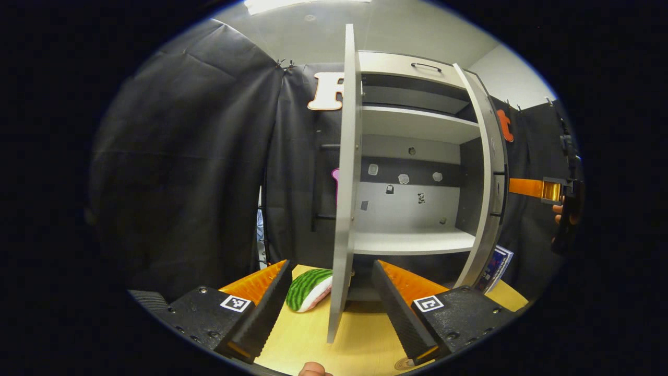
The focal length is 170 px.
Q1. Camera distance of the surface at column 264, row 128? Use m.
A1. about 0.674 metres

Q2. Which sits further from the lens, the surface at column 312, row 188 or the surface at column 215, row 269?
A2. the surface at column 312, row 188

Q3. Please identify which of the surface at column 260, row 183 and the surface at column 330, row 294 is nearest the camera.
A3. the surface at column 330, row 294

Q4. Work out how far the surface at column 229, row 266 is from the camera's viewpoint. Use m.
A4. about 0.529 metres

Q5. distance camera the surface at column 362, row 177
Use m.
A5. about 0.699 metres

